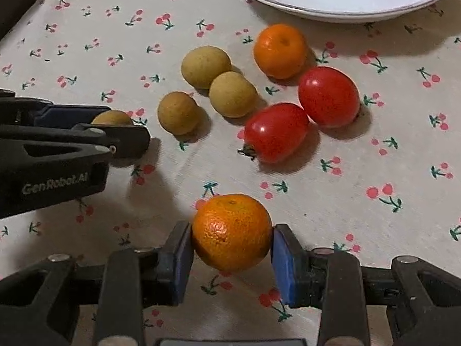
Cropping away the lower part of the picture bit by bit, which of the tan round fruit at column 202, row 63 or the mandarin at column 231, row 227 is the last to remain? -> The tan round fruit.
Treated as a south-up map, would the mandarin at column 231, row 227 lie to the north of the tan round fruit at column 202, row 63? -> Yes.
Suppose you skip the mandarin at column 231, row 227 except when it is farther from the camera than the tan round fruit at column 202, row 63. Do you skip the mandarin at column 231, row 227? -> Yes.
